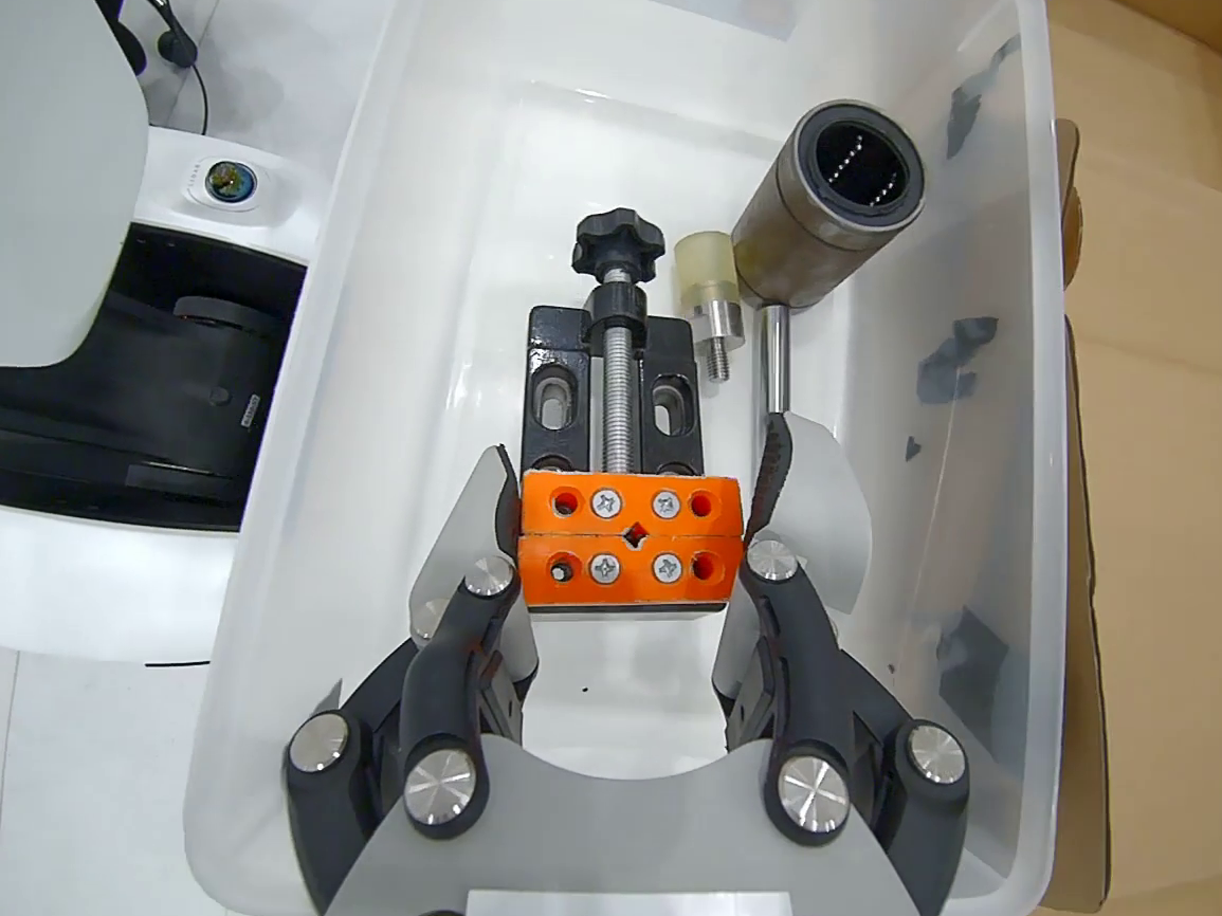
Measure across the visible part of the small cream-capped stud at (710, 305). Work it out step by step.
True size ≈ 6.2 cm
Edge pixels: (698, 232), (723, 381)
Size in the image = √((723 − 698)² + (381 − 232)²) = 151 px
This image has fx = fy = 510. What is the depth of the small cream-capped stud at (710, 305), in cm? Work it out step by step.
Depth = focal length × true size / size in the image = 510 × 6.2 / 151 = 20.9 cm
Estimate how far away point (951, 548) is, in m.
0.16
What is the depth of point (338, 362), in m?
0.12
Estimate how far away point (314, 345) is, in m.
0.12
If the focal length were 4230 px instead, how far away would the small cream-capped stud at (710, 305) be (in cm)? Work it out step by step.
Depth = focal length × true size / size in the image = 4230 × 6.2 / 151 = 173.7 cm
